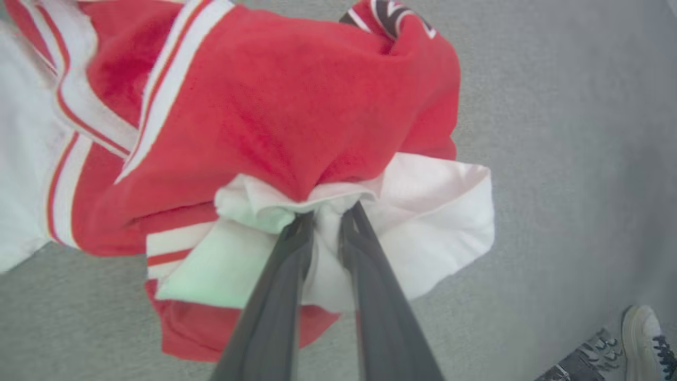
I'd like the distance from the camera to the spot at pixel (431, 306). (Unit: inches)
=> 7.5 in
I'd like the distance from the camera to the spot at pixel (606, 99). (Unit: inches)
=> 10.7 in
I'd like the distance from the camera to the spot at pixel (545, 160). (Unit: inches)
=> 9.2 in
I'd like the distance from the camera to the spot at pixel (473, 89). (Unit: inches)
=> 8.9 in
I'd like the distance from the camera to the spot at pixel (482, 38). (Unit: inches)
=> 9.6 in
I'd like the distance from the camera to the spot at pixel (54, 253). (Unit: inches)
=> 5.6 in
